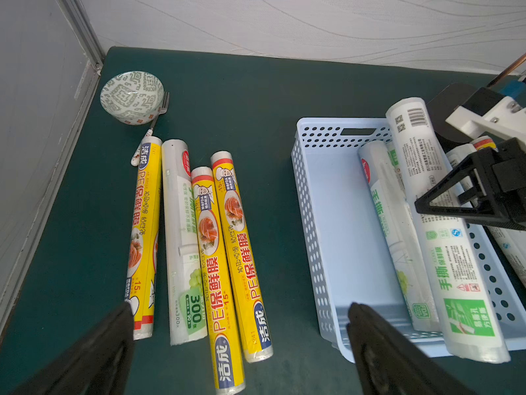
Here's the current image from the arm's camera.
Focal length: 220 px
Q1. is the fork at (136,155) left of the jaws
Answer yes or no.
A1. Yes.

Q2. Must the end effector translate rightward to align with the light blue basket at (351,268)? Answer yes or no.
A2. Yes.

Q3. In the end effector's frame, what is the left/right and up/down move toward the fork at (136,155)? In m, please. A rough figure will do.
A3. The in-plane displacement from the gripper axis to the fork at (136,155) amounts to 0.21 m left and 0.05 m down.

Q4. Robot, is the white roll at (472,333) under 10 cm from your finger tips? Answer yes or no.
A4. No.

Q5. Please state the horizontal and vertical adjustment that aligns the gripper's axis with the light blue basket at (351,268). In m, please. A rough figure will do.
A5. The gripper should go 0.18 m right and 0.18 m down.

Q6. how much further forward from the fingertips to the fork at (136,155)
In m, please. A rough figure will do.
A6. 0.35 m from the fingertips.

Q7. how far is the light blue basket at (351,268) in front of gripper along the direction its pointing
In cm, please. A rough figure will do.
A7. 21 cm more.

